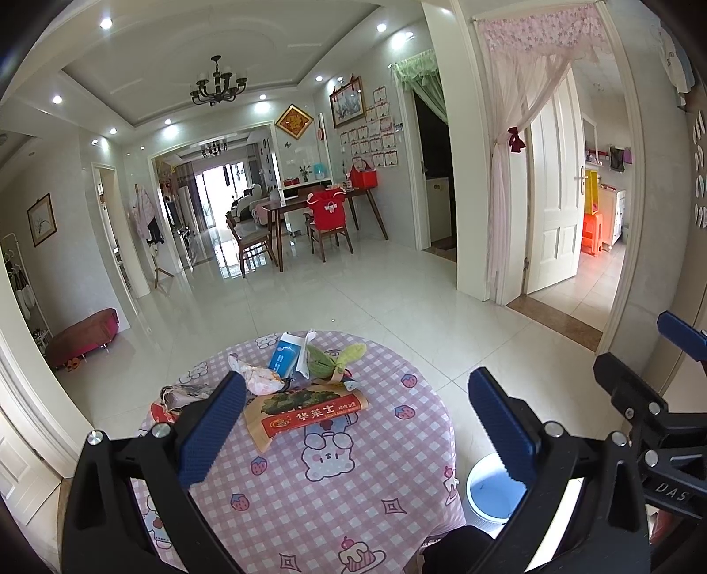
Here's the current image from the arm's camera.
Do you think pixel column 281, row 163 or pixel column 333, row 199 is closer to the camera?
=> Pixel column 333, row 199 is closest.
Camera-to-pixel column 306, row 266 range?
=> It's about 2.95 m away.
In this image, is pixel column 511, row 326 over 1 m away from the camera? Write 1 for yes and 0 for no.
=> 1
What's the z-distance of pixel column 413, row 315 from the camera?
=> Close to 1.79 m.
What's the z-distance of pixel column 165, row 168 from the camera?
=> Looks like 3.35 m.
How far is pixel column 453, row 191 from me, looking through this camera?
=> 2.92 m or so.
